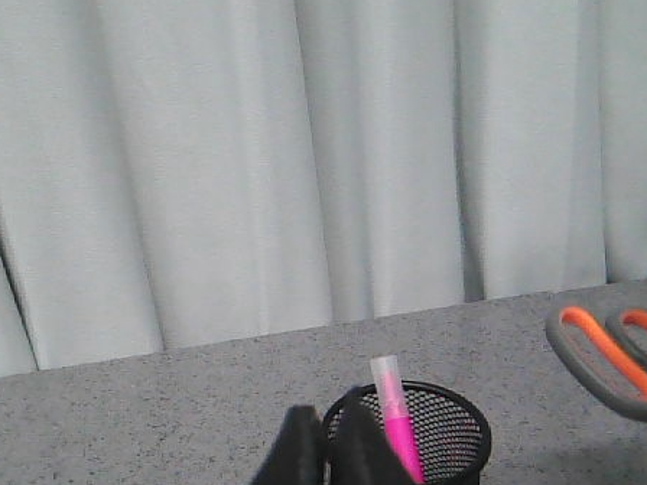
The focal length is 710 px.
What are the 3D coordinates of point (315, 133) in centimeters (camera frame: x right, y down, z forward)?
(-0.7, -9.5, 61.9)

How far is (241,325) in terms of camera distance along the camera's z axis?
658mm

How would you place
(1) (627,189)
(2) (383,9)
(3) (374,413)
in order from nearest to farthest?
(3) (374,413)
(2) (383,9)
(1) (627,189)

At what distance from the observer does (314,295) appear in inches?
25.57

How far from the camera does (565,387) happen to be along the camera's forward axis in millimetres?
558

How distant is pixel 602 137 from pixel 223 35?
0.38m

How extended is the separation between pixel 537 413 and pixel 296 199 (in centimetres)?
25.6

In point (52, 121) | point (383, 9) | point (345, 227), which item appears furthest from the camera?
point (345, 227)

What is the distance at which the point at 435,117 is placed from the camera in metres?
0.62

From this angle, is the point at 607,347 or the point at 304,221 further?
the point at 304,221

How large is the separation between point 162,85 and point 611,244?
0.48 m

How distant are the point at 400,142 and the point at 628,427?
0.29 m

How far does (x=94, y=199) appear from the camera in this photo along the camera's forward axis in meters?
0.57

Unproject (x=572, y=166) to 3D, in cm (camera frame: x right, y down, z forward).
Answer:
(22.7, -6.9, 65.1)

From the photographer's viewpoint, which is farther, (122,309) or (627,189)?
(627,189)

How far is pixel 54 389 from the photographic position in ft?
1.93

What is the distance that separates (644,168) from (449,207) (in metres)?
0.22

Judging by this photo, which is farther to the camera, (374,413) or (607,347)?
(374,413)

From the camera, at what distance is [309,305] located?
2.141 ft

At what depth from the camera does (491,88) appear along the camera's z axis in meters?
0.63

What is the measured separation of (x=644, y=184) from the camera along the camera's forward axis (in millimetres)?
728

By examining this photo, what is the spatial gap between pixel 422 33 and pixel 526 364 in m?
0.29

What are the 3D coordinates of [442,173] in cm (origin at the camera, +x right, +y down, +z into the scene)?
(10.8, -6.2, 64.5)
